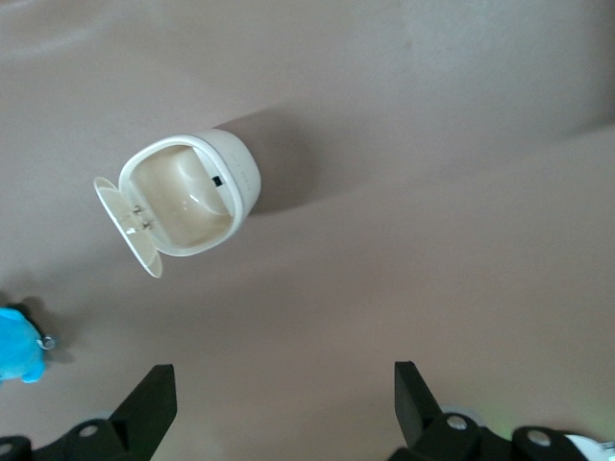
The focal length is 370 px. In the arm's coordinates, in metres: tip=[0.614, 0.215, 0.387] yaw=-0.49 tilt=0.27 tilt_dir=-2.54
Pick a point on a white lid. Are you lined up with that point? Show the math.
White lid: pixel (129, 225)
Spot straight below the gripper: (340, 169)
Offset right in the image: about -0.215 m
Offset up in the image: about -0.025 m
Image right, in the arm's axes = (cos(yaw), sin(yaw)) = (cos(-0.49), sin(-0.49)) = (0.882, -0.471)
Image up, in the arm's axes = (-sin(yaw), cos(yaw)) = (0.471, 0.882)
Move = offset right * image right + offset up * image up = -0.215 * (0.882, -0.471) + (-0.025) * (0.471, 0.882) = (-0.201, 0.079) m
Target = tip + move = (0.614, 0.215) + (-0.201, 0.079) = (0.413, 0.294) m
Length of the move = sqrt((-0.201)^2 + 0.079^2) = 0.216 m
Lined up (within 0.02 m)? 0.216 >= 0.02, so no
